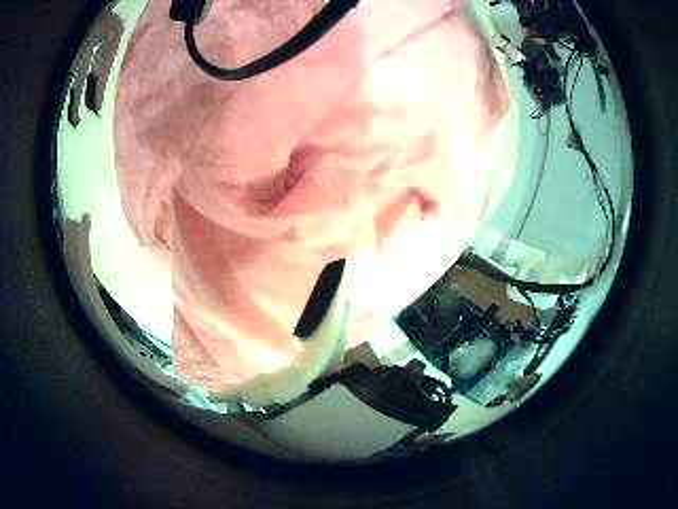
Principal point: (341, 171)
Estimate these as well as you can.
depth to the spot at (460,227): 29 cm
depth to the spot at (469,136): 21 cm
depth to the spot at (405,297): 29 cm
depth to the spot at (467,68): 16 cm
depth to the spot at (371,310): 24 cm
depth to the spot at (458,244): 33 cm
